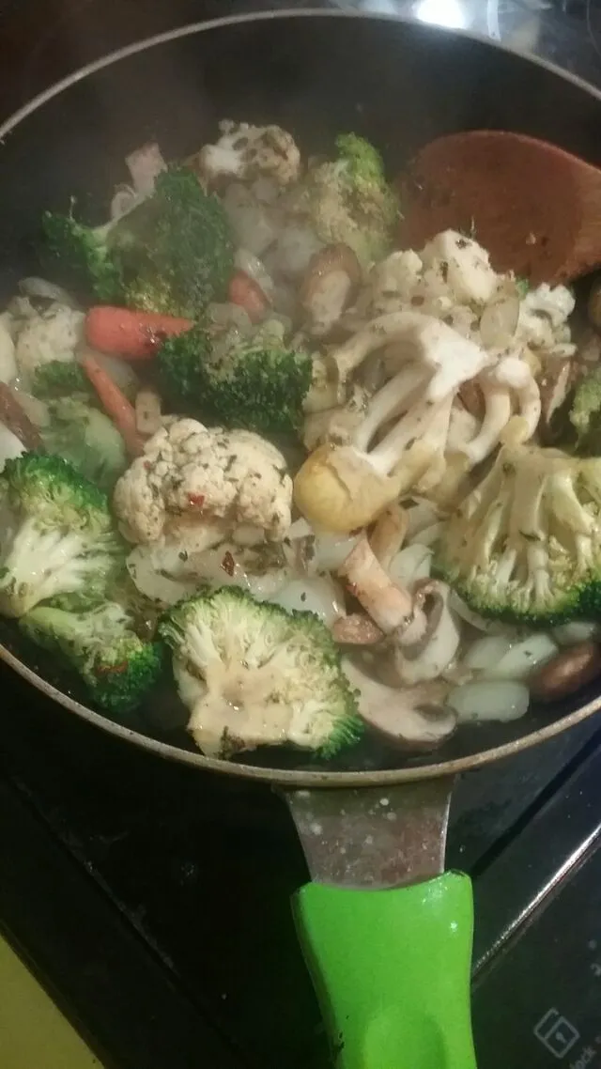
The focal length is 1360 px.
the broccoli floret located at (258, 674)_width (cm) = 6.6
the sliced carrot located at (130, 332) distance to camera (cm) = 46.1
the cauliflower floret located at (206, 486) end-to-end length (cm) = 5.4
width (the sliced carrot located at (130, 332)) (cm) = 1.7
